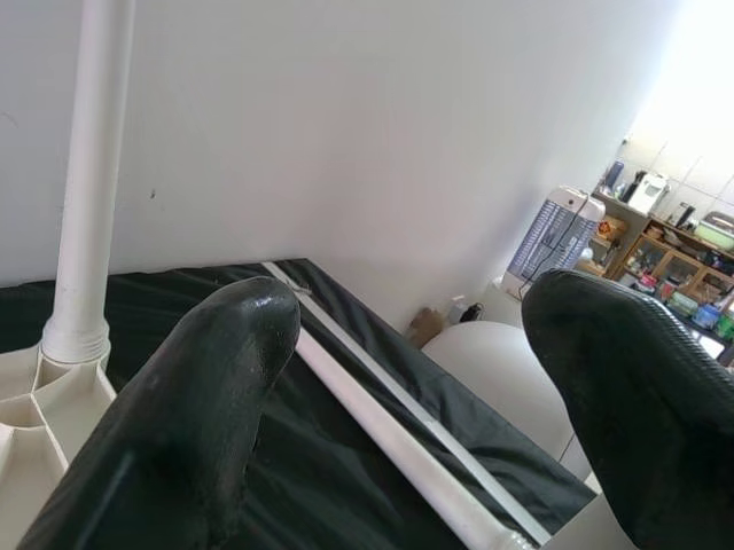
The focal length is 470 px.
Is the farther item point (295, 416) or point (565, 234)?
point (565, 234)

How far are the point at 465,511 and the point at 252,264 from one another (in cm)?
47.3

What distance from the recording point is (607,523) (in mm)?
75

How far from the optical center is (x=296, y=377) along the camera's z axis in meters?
0.586

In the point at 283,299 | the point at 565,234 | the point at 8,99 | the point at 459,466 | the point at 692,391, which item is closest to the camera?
the point at 692,391

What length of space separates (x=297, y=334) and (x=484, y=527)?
47.7 centimetres

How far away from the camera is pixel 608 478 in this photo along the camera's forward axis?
2.81 inches

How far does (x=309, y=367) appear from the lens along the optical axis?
61.8cm

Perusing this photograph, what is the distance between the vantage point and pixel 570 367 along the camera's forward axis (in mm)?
83

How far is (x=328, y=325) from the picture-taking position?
74.5cm

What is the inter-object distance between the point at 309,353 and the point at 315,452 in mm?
168

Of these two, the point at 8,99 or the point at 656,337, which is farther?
the point at 8,99

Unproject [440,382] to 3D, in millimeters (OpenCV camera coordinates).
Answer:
(104, 166, 710)

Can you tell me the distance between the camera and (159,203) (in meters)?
0.561

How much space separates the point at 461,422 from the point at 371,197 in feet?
1.356

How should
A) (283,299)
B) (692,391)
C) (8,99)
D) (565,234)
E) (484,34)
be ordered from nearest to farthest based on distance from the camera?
(692,391)
(283,299)
(8,99)
(484,34)
(565,234)

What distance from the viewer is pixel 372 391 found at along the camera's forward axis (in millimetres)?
620

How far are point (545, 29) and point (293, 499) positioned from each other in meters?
0.926

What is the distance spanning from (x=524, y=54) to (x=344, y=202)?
0.465 m

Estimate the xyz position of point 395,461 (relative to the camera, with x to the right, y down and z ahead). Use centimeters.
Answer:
(2.5, 20.7, 51.3)

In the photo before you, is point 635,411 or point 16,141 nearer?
point 635,411

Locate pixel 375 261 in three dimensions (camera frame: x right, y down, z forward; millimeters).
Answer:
(6, -23, 941)

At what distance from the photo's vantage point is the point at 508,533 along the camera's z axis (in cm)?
49.5
